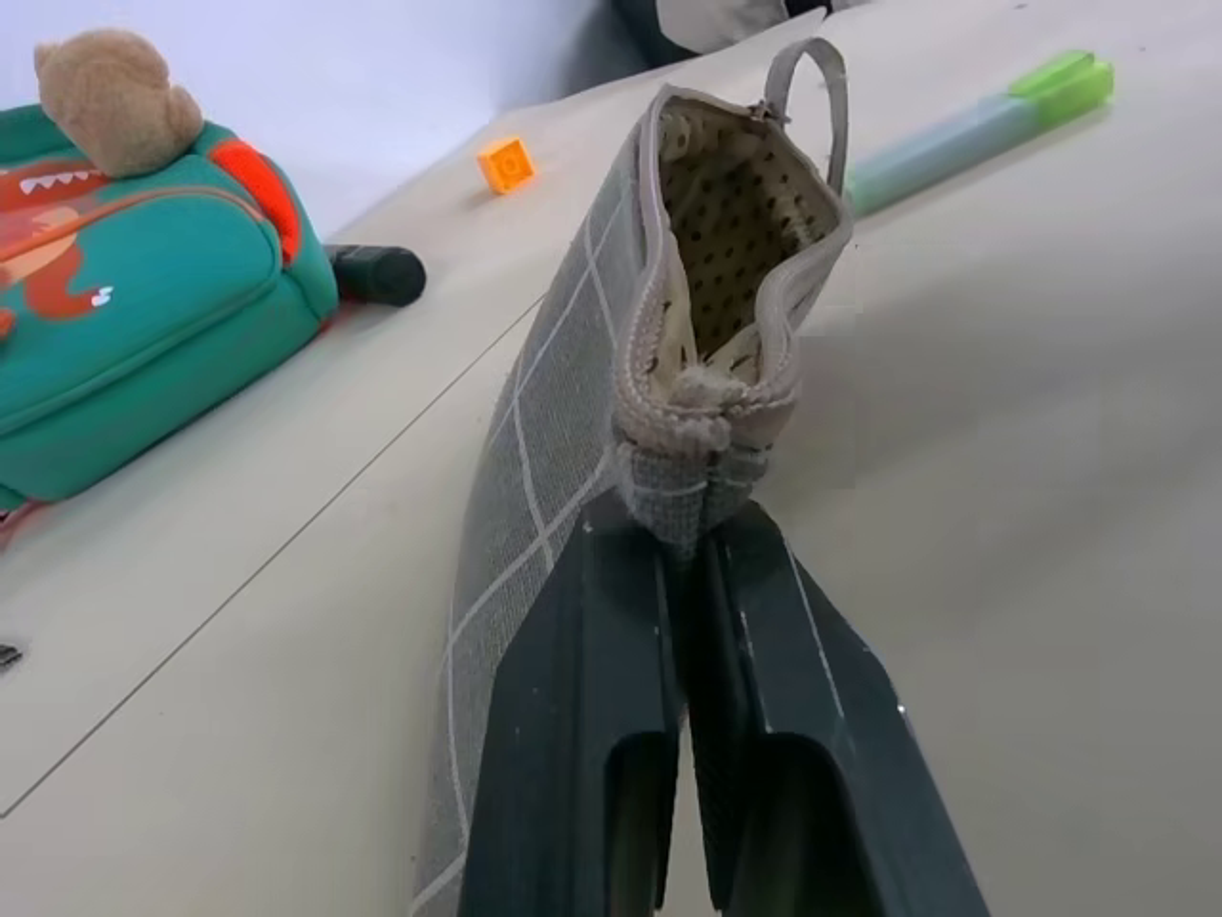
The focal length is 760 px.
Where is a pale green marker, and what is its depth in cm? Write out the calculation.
Location: (1072, 85)
Opposite edges: (969, 112), (991, 155)
Apparent size = sqrt((991 - 969)^2 + (155 - 112)^2) = 48 px
Actual size ≈ 1.9 cm
Distance = focal length * actual size / apparent size = 760 * 1.9 / 48 = 30.1 cm
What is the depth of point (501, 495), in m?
0.151
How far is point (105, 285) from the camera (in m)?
0.365
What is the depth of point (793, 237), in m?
0.144
